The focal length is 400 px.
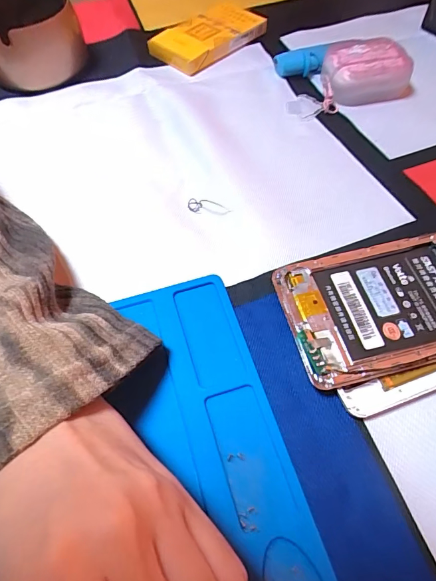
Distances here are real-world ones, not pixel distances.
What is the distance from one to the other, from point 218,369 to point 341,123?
0.758ft

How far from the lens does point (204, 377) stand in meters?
0.202

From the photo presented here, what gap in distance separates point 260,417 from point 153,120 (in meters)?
0.254

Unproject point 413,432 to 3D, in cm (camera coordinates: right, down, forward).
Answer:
(9.2, 6.7, 18.7)

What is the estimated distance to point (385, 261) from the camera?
224 millimetres

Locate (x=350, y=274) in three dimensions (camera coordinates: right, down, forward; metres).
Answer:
(0.074, -0.009, 0.221)

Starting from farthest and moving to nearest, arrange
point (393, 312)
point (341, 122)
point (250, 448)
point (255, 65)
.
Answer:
point (255, 65) > point (341, 122) > point (393, 312) > point (250, 448)

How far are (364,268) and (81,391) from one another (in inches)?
6.26

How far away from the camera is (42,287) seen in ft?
0.609

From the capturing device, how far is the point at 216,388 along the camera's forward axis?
0.652 ft

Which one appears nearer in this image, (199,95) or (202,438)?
(202,438)

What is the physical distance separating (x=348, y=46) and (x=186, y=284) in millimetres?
248

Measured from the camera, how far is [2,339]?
6.32 inches

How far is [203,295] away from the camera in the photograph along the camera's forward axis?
227mm

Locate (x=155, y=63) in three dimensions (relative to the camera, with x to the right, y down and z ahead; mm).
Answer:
(-57, -207, 362)

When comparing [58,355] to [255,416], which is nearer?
[58,355]

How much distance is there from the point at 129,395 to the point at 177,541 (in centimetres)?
9.0

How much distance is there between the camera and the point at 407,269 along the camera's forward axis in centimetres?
22.1

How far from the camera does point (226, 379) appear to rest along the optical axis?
0.657 ft

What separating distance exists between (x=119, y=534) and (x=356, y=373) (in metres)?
0.127

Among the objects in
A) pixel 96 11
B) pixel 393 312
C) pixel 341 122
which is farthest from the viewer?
pixel 96 11

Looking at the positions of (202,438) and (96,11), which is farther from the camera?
(96,11)

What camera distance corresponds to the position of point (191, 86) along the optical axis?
338mm
